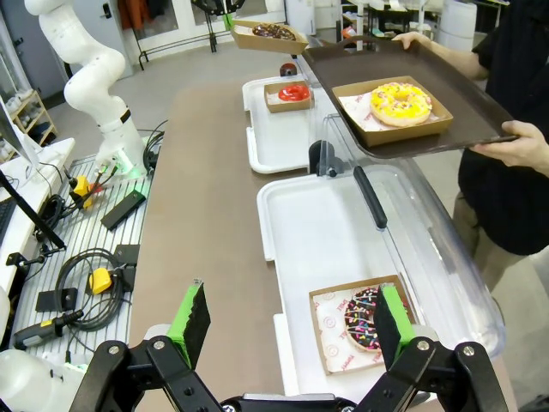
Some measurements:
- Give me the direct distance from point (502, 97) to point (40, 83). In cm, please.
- 485.1 cm
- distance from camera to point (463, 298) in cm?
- 28.3 cm
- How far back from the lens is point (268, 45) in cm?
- 54.2 cm
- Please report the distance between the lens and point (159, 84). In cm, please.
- 308.6 cm
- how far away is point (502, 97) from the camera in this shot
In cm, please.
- 47.0 cm
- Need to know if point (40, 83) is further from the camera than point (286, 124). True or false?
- True
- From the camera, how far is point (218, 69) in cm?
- 311.2 cm
